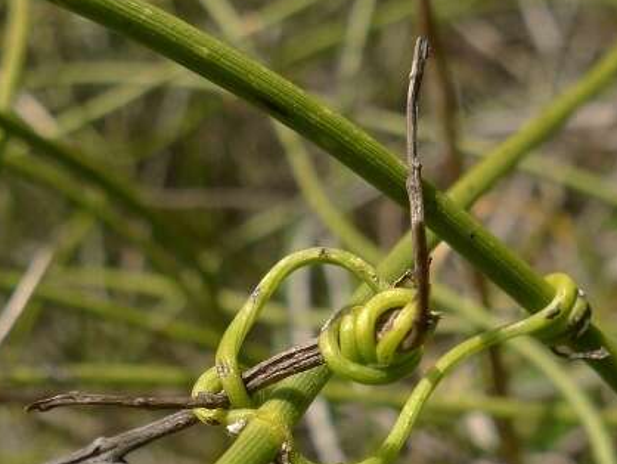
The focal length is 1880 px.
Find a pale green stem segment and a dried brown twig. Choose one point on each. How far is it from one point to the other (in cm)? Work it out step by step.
Pale green stem segment: pixel (369, 352), depth ≈ 14.7 cm
Dried brown twig: pixel (154, 402), depth ≈ 14.9 cm
Gap in the image plane ≈ 1.7 cm
Depth gap = 14.9 - 14.7 = 0.2 cm
Straight-line distance = sqrt(gap in the image plane^2 + depth gap^2) = sqrt(1.7^2 + 0.2^2) = 1.7 cm
